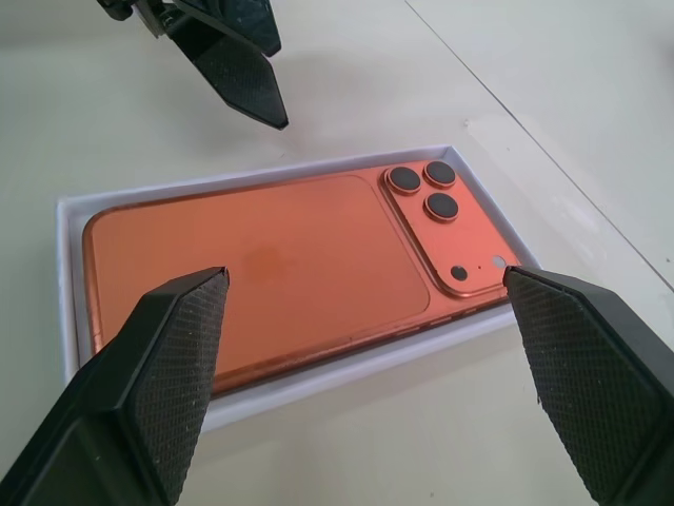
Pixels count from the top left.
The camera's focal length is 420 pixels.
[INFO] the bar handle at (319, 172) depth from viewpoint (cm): not in frame
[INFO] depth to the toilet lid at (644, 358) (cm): can't see any toilet lid
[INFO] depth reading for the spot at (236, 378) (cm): 14.3
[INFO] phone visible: yes
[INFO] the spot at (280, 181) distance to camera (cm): 20.4
